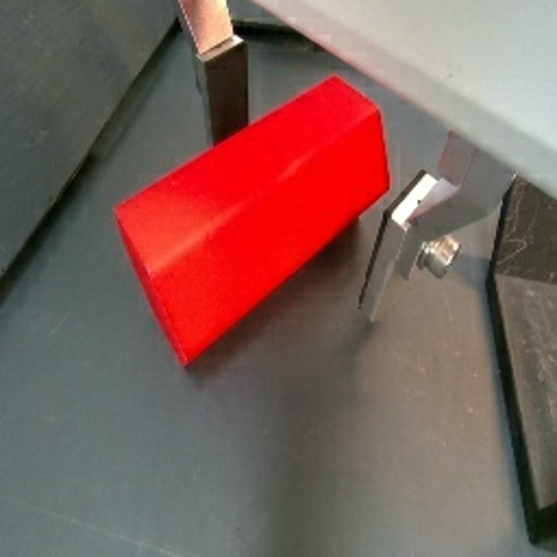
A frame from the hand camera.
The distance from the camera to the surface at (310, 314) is 5.7 inches.
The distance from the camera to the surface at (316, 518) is 4.3 inches.
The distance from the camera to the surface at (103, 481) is 4.5 inches.
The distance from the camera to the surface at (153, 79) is 9.1 inches.
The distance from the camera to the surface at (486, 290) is 5.9 inches.
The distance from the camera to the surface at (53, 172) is 6.6 inches.
